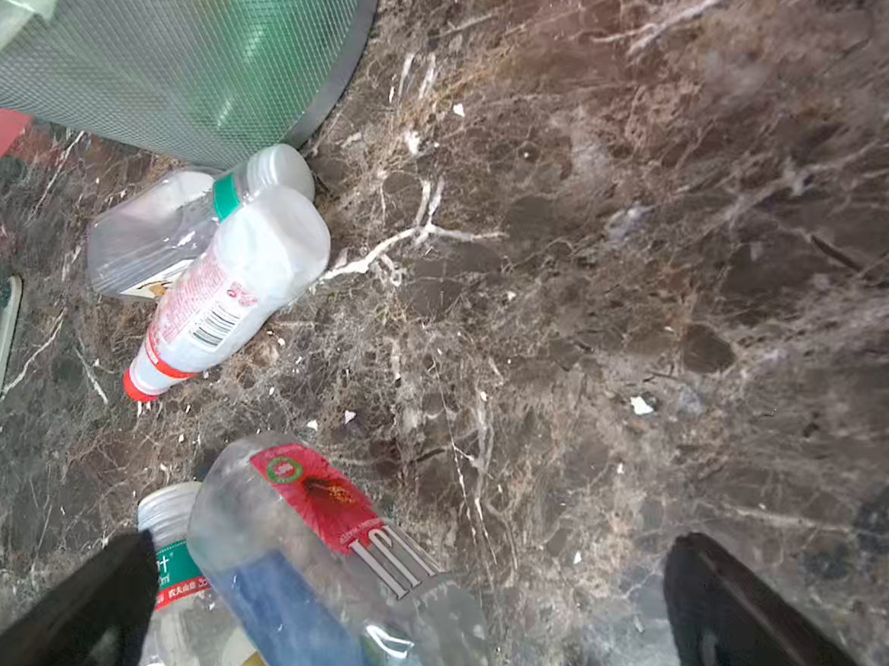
My fingers vs the small bottle @ column 151, row 235: how far apart, left to right? (in centimeters) Return JSON. Count right as positive. -> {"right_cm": -16.0}
Tool tip moves 43 cm along its heading. Still short of the small bottle @ column 151, row 235 afterwards? Return JSON. -> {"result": false}
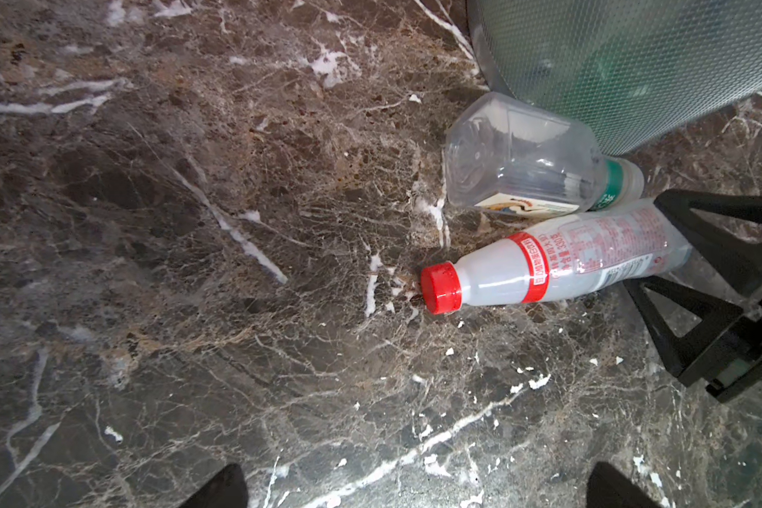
My fingers vs the red strip @ column 539, row 271: how far apart, left to right? (in centimeters) Return JSON. Use signs: + is right. -> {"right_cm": 8.3}
Tool tip moves 20 cm along its heading. Still short of the red strip @ column 539, row 271 afterwards? Return JSON. -> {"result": false}
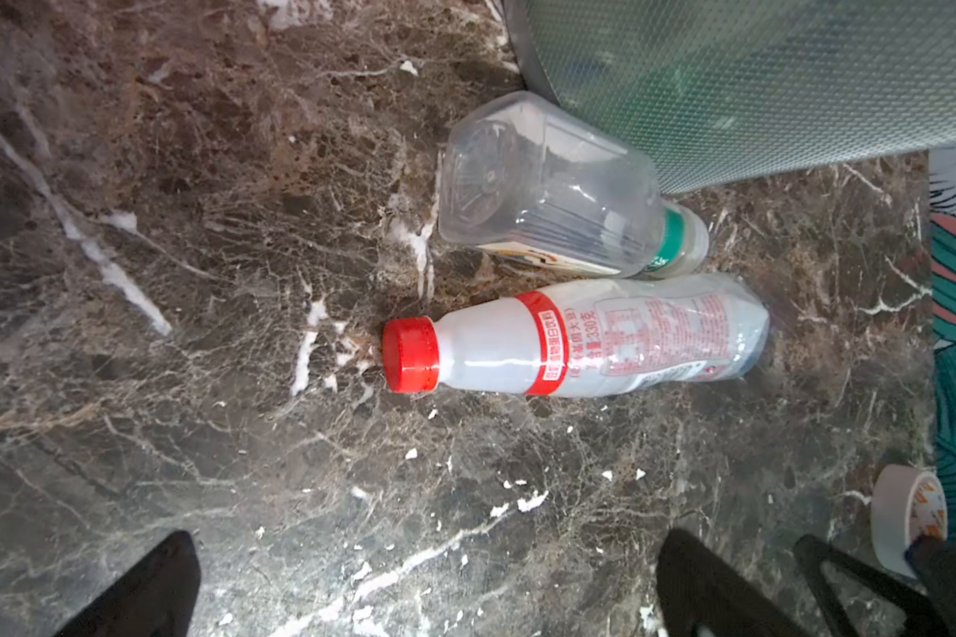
My fingers vs the red strip @ column 555, row 352: how far apart, left to right? (in centimeters) Return JSON. Count right as positive. -> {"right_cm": 6.0}
Tool tip moves 5 cm along its heading. Still short of the red strip @ column 555, row 352 afterwards? Return JSON. -> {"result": true}
